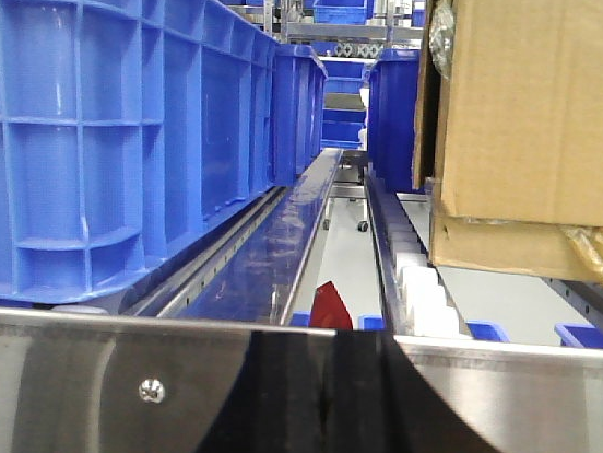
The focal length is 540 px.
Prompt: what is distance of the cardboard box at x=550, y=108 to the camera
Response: 30.2 cm.

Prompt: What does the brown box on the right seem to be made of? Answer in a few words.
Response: Cardboard

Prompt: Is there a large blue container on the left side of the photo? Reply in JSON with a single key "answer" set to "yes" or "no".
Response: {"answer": "yes"}

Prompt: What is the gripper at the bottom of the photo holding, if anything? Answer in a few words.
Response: Nothing that can be seen

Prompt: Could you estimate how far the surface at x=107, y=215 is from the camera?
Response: 26.0 cm.

